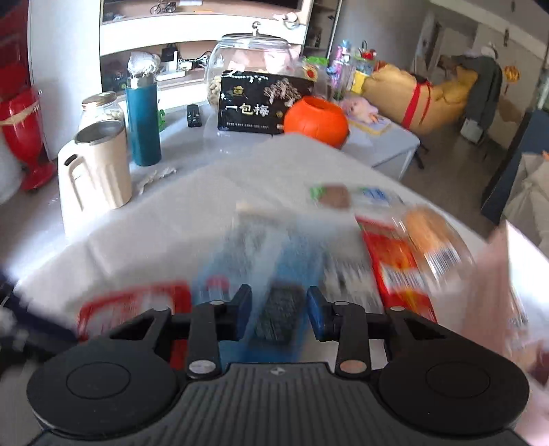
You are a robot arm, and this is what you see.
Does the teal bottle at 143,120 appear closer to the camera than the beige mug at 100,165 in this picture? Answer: No.
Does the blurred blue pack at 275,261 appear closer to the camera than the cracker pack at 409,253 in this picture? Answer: Yes.
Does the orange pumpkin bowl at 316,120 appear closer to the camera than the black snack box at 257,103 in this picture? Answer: Yes.
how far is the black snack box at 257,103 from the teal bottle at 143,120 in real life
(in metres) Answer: 0.304 metres.
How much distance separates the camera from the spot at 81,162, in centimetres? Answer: 29.4 centimetres.
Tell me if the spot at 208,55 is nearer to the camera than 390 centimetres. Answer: Yes.
